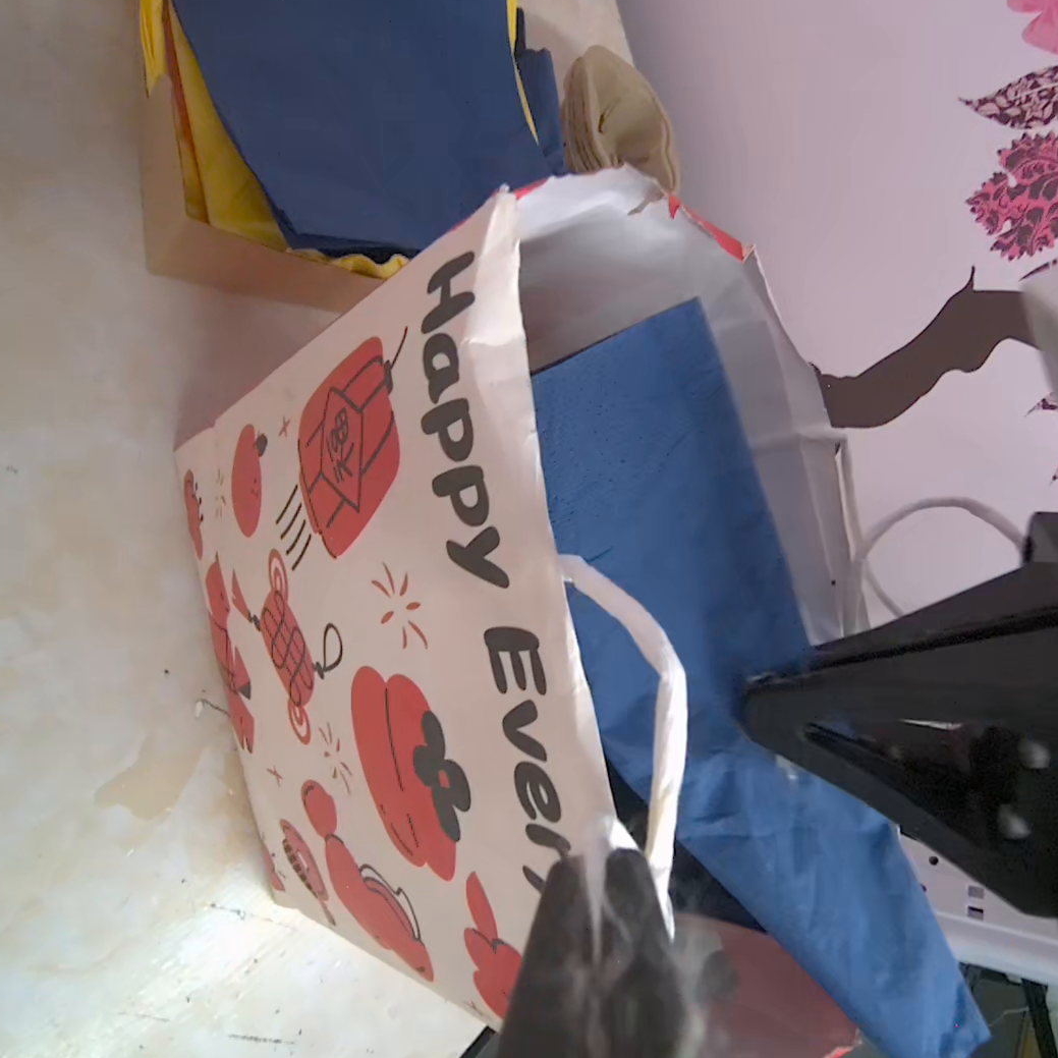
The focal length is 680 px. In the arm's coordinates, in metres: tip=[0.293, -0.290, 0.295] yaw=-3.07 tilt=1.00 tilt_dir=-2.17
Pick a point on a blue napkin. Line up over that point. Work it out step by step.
Blue napkin: pixel (650, 468)
Spot straight below the gripper: (111, 770)
Offset right in the picture ≈ 0.058 m
Offset up in the picture ≈ 0.080 m
Picture right, in the arm's axes = (cos(yaw), sin(yaw)) = (cos(-3.07), sin(-3.07)) = (-0.997, -0.072)
Picture up, in the arm's axes = (-sin(yaw), cos(yaw)) = (0.072, -0.997)
Move = offset right × picture right + offset up × picture up = 0.058 × (-0.997, -0.072) + 0.080 × (0.072, -0.997) = (-0.052, -0.084) m
Goal = tip + move = (0.293, -0.290) + (-0.052, -0.084) = (0.241, -0.374) m
Length of the move = √((-0.052)² + (-0.084)²) = 0.099 m
Lined up before the move (within 0.02 m)? 0.099 ≥ 0.02, so no
